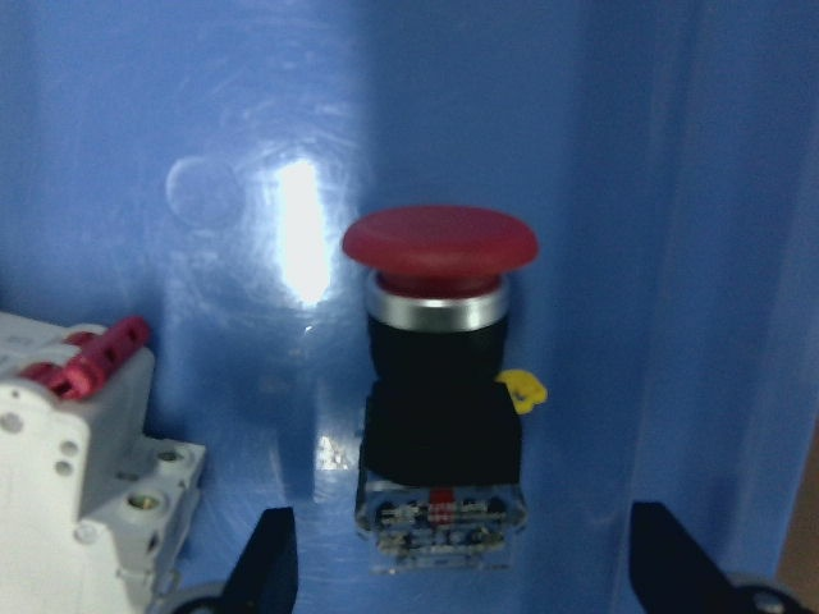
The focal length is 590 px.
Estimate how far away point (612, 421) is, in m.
0.15
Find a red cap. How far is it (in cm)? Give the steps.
Pixel: (430, 250)
Edge pixels: (344, 251), (536, 251)
Size in the image = 536 - 344 = 192 px
Physical size ≈ 3.8 cm
Depth = focal length × physical size / size in the image = 590 × 3.8 / 192 = 11.7 cm
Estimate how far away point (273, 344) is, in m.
0.14
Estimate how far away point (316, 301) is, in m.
0.14
